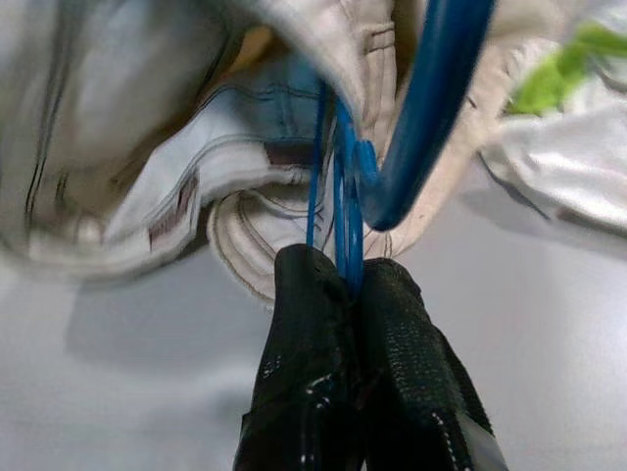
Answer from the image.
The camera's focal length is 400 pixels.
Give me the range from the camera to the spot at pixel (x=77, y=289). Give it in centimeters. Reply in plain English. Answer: The depth of the spot at pixel (x=77, y=289) is 25.3 centimeters.
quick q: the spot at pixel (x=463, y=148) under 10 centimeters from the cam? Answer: no
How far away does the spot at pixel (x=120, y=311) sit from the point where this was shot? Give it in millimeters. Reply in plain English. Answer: Relative to the camera, the spot at pixel (x=120, y=311) sits at a depth of 237 millimeters.
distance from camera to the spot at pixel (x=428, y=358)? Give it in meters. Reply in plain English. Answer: The spot at pixel (x=428, y=358) sits 0.061 meters from the camera.
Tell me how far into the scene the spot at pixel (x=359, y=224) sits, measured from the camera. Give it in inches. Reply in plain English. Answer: The spot at pixel (x=359, y=224) appears at a camera distance of 3.4 inches.
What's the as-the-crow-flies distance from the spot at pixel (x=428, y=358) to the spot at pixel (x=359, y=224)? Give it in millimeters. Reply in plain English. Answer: As the crow flies, the spot at pixel (x=428, y=358) to the spot at pixel (x=359, y=224) is 35 millimeters.
